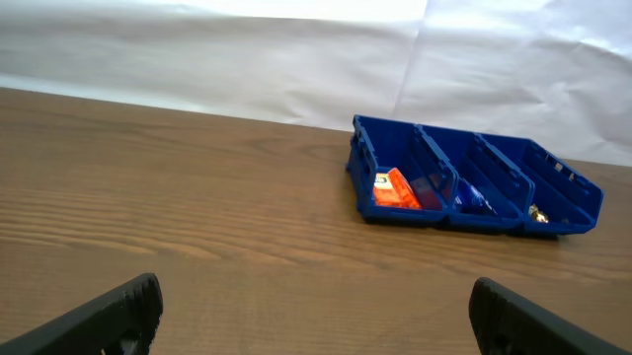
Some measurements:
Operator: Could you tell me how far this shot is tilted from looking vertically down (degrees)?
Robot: Roughly 58°.
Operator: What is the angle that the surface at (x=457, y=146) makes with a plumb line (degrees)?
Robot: Roughly 6°.
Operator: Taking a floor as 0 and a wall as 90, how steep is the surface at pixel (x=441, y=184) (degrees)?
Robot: Roughly 87°.
